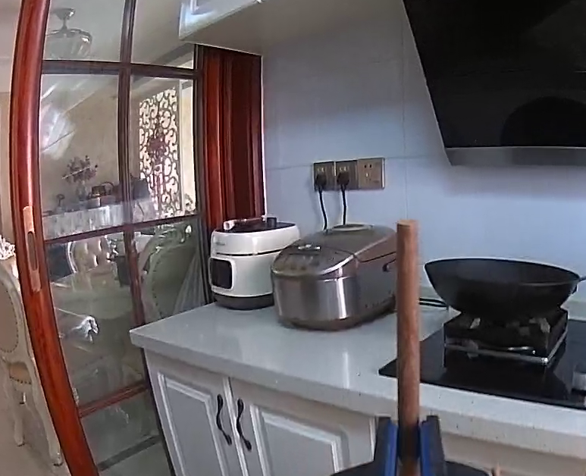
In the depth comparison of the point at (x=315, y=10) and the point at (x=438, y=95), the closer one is the point at (x=438, y=95).
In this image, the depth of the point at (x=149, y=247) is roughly fifty-nine inches.
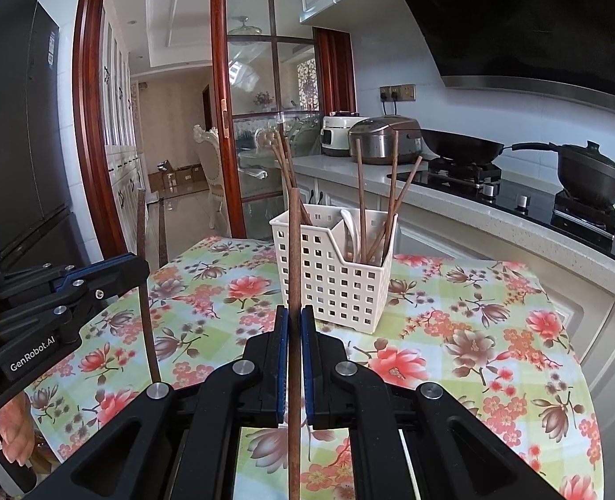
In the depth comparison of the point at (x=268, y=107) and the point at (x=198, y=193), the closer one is the point at (x=268, y=107).
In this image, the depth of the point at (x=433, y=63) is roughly thirty-nine inches.
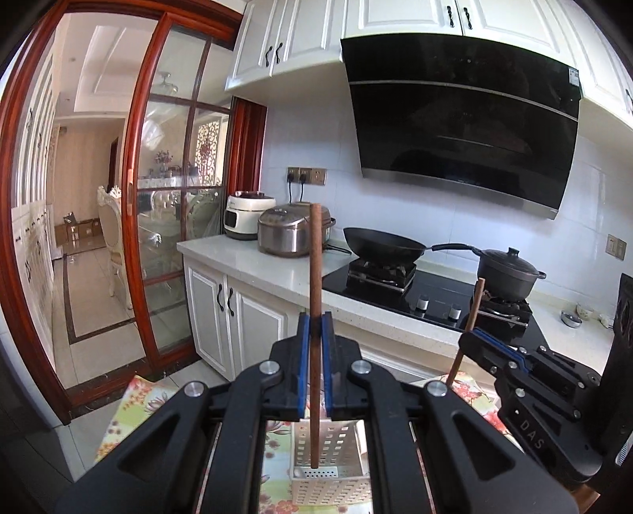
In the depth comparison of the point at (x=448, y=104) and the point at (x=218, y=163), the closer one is the point at (x=448, y=104).
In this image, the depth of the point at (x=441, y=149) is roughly thirty inches.
